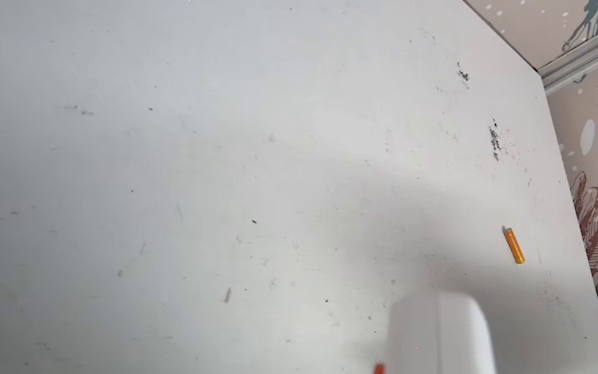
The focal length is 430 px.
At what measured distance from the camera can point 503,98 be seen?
62.0 cm

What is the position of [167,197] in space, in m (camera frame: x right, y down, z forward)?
(-0.064, 0.007, 0.255)

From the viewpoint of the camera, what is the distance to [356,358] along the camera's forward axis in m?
0.284

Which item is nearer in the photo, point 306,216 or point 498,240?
point 306,216

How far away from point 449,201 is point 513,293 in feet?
0.443

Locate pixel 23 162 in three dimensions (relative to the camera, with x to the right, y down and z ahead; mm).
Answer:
(-110, -7, 225)

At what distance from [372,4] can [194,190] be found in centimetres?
29.3

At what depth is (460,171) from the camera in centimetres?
46.3

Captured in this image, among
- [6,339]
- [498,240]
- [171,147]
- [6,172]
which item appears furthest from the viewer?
[498,240]

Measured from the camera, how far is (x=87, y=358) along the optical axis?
20.7 cm

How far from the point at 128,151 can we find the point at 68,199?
36 mm

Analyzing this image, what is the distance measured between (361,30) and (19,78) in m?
0.280

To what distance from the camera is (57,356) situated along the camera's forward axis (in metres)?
0.202

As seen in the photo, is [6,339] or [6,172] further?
[6,172]

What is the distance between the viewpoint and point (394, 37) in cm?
46.8

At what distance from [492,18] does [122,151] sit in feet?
2.219

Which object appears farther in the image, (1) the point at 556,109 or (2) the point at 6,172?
(1) the point at 556,109

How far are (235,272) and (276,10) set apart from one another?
0.201 m

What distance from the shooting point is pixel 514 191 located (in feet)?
1.770

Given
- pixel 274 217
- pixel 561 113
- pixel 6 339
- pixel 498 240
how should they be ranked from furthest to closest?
pixel 561 113
pixel 498 240
pixel 274 217
pixel 6 339

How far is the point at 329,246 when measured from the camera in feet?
1.008

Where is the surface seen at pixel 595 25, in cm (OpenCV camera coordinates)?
(54.5, -28.8, 72.5)

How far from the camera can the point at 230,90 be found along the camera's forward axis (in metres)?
0.308
